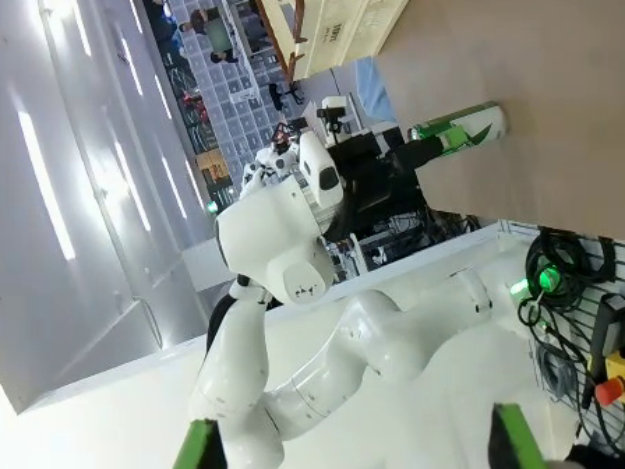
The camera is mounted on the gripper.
Operator: Which would the camera see as farther away: pixel (565, 27) or pixel (201, 145)?
Robot: Pixel (201, 145) lies farther out.
Operator: From the camera's point of view, is pixel (158, 20) or pixel (593, 30) farther away?
Robot: It's pixel (158, 20).
Operator: Estimate the distance between the camera and pixel (239, 143). Answer in m.
Robot: 5.17 m or so.
Operator: How far away does pixel (207, 94) sit from the point where this was shot in m?
Robot: Roughly 5.13 m.
Operator: Quick one: depth of pixel (451, 443) in m?
Robot: It's roughly 1.23 m from the lens.
Operator: Kindly provide the distance between pixel (239, 143) and pixel (207, 94). Answer in m.
Robot: 0.63 m
